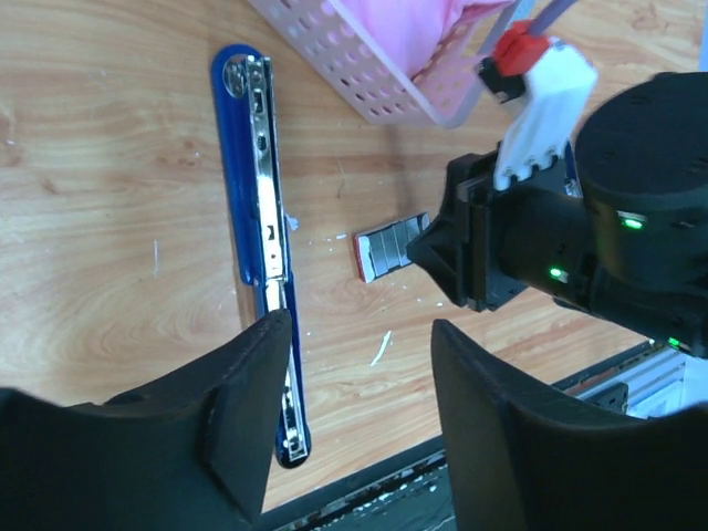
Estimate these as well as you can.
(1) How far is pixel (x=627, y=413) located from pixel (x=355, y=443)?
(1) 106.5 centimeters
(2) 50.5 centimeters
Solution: 2
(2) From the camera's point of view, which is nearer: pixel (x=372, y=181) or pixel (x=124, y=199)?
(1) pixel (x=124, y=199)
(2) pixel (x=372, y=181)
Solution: 1
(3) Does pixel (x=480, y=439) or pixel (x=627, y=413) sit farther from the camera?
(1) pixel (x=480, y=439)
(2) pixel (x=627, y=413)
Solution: 2
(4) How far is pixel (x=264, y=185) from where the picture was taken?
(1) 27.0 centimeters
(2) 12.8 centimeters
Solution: 1
